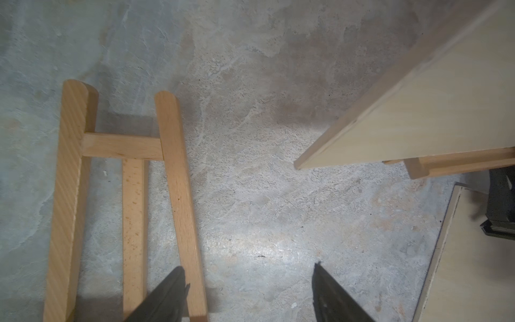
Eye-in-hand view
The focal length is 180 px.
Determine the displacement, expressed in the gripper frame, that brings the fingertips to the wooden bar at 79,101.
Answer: Reaching the wooden bar at 79,101 means the fingers travel 5.2 inches to the left, 2.7 inches up and 3.4 inches forward.
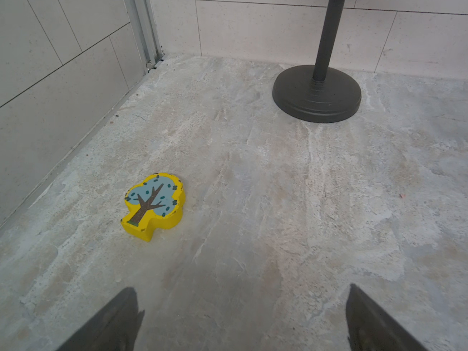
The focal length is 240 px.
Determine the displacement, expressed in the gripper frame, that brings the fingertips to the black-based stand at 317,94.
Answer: Reaching the black-based stand at 317,94 means the fingers travel 3.7 inches to the right, 0.7 inches up and 9.4 inches forward.
